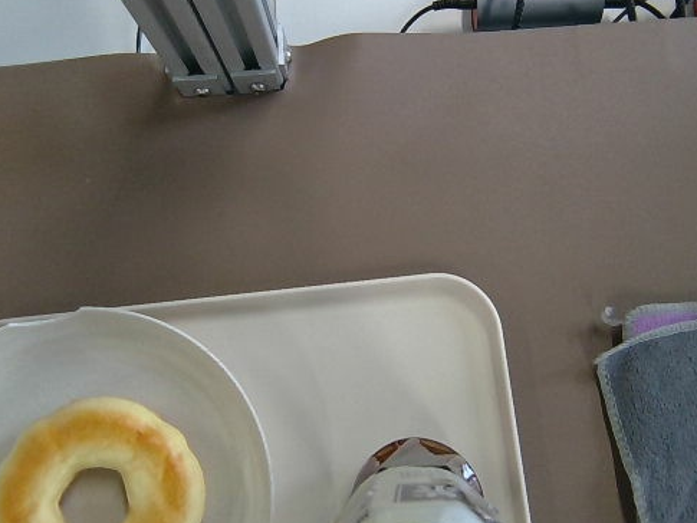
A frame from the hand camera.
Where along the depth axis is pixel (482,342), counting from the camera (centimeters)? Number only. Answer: 36.9
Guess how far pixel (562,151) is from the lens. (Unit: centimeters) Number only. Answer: 38.8
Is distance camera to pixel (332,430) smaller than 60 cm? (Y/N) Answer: Y
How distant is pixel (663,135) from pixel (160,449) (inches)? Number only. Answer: 13.0
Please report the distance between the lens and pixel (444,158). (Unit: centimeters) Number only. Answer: 39.1
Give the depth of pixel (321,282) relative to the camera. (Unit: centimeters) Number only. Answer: 38.1
